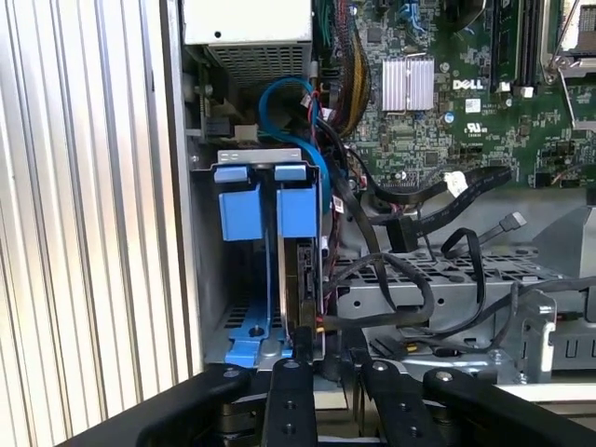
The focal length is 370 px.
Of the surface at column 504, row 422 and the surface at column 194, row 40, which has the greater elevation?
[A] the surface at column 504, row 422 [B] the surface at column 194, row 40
A
